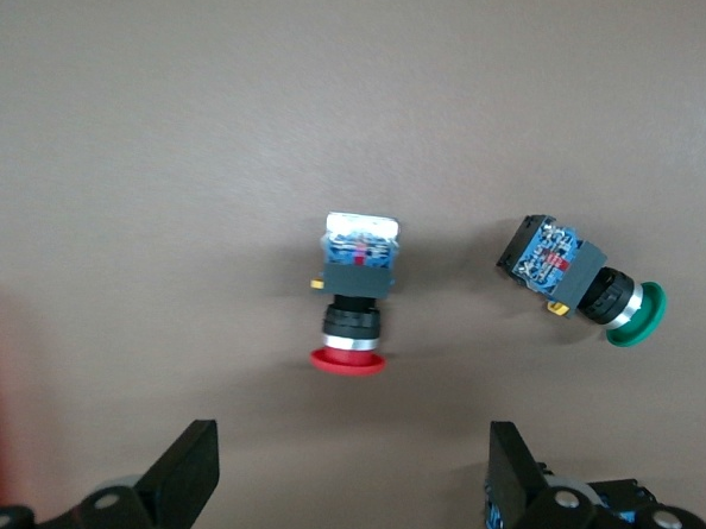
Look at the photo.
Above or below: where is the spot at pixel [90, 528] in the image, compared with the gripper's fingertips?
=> below
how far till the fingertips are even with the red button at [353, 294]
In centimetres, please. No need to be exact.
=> roughly 6 cm
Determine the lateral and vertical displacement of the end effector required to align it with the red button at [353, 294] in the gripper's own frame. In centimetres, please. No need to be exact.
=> 0 cm left and 4 cm up
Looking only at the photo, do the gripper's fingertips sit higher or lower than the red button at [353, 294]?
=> lower
